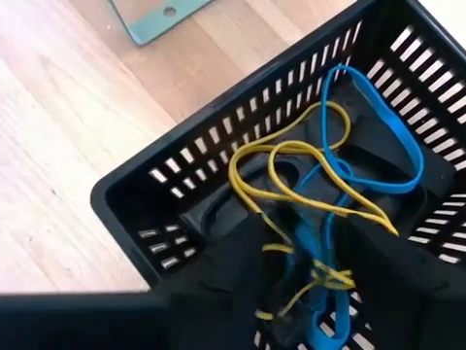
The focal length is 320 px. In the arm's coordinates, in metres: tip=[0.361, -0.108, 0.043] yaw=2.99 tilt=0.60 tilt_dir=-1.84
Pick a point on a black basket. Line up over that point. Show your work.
Black basket: pixel (145, 195)
Where the gripper would land: (293, 232)
Gap right in the image ≈ -0.063 m
Gap up in the image ≈ 0.014 m
Image right, in the arm's axes = (cos(yaw), sin(yaw)) = (cos(2.99), sin(2.99)) = (-0.989, 0.151)
Image up, in the arm's axes = (-sin(yaw), cos(yaw)) = (-0.151, -0.989)
Move = gap right · image right + gap up · image up = -0.063 · (-0.989, 0.151) + 0.014 · (-0.151, -0.989) = (0.060, -0.023) m
Goal = tip + move = (0.361, -0.108) + (0.060, -0.023) = (0.421, -0.131) m
Distance to move = √(0.060² + (-0.023)²) = 0.064 m
Lined up to begin with (within 0.02 m)? 0.064 ≥ 0.02, so no
